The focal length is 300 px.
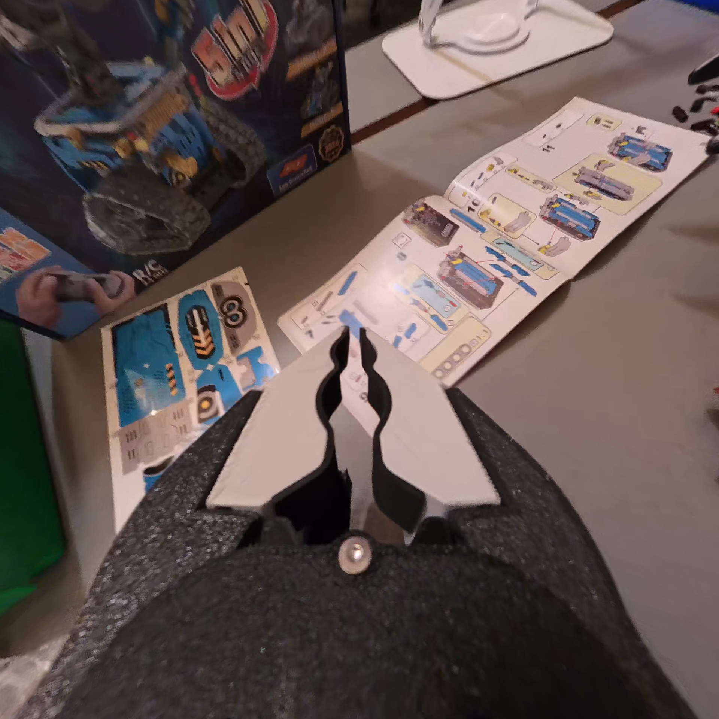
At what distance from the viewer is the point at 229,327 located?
0.243 meters

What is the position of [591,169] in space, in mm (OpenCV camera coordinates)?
(194, -159, 253)

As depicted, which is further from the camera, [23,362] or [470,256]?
[23,362]

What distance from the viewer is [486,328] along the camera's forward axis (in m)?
0.201

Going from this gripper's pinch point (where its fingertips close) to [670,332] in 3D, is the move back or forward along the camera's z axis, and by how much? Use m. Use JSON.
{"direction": "forward", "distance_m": 0.042}

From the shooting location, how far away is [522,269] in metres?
0.207

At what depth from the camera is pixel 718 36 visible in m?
0.308

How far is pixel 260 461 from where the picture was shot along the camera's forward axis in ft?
0.237

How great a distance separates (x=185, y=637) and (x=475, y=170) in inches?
12.59

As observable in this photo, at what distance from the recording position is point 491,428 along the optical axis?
82mm

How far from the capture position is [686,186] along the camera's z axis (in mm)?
239

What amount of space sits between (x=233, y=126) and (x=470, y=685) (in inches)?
11.97

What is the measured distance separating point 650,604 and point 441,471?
6.55 inches

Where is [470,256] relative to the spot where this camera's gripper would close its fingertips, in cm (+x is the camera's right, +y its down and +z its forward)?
(8.0, -6.0, 6.4)

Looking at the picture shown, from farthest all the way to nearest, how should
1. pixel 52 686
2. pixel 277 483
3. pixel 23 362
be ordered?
pixel 23 362 → pixel 277 483 → pixel 52 686

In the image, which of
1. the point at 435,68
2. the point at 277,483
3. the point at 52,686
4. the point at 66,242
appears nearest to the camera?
the point at 52,686

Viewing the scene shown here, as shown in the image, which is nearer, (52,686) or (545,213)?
(52,686)

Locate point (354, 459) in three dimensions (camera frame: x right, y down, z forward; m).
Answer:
(-0.003, 0.063, 0.189)

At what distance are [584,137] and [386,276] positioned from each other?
0.762ft

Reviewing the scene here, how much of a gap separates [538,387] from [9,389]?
0.372 metres

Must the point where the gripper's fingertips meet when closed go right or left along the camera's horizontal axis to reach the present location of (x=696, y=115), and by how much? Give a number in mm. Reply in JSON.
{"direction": "right", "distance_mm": 301}

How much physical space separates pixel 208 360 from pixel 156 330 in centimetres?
6.0

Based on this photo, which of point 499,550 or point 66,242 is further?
point 66,242

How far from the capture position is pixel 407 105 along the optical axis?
33.2cm

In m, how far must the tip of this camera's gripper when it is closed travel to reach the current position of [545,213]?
0.189

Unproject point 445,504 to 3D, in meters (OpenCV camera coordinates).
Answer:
(0.018, 0.030, 0.063)

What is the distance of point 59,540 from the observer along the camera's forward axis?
7.32 inches
